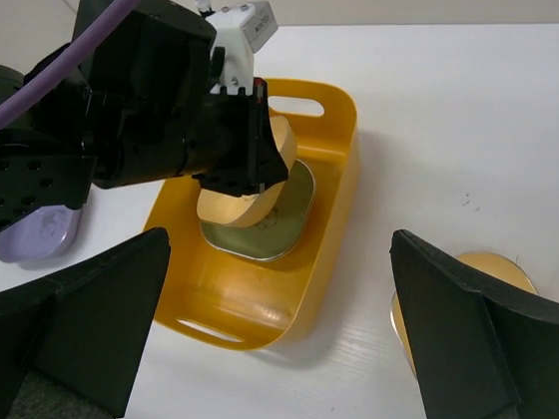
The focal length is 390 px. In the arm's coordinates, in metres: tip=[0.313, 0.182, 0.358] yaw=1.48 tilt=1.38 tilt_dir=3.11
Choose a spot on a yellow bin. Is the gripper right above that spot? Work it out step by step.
Yellow bin: pixel (235, 302)
Going straight down, the gripper lands at: (379, 343)
Gap right in the image ≈ -0.177 m
Gap up in the image ≈ 0.054 m
Image right, in the arm's axes = (cos(yaw), sin(yaw)) = (cos(1.48), sin(1.48)) = (0.091, 0.996)
Image up, in the arm's axes = (-sin(yaw), cos(yaw)) = (-0.996, 0.091)
Move = gap right * image right + gap up * image up = -0.177 * (0.091, 0.996) + 0.054 * (-0.996, 0.091) = (-0.070, -0.171) m
Target = tip + move = (0.313, 0.182) + (-0.070, -0.171) = (0.243, 0.011) m
Distance to move = sqrt((-0.070)^2 + (-0.171)^2) = 0.185 m
Lined up (within 0.02 m)? 0.185 >= 0.02, so no
